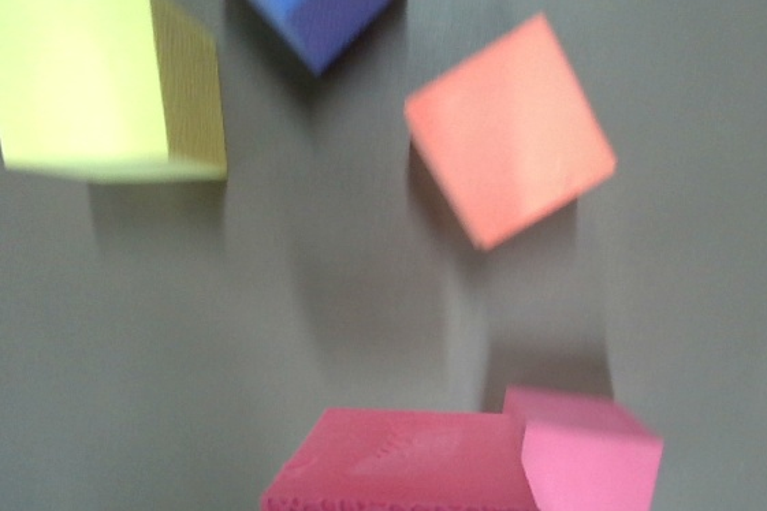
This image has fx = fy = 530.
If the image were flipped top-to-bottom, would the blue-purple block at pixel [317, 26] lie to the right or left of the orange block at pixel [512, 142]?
Left.

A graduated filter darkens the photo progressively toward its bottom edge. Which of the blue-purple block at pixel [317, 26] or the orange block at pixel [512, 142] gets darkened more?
The orange block.

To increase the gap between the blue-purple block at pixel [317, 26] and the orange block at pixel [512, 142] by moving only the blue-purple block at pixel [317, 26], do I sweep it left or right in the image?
Left.

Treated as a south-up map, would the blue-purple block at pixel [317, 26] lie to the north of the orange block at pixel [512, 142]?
No.

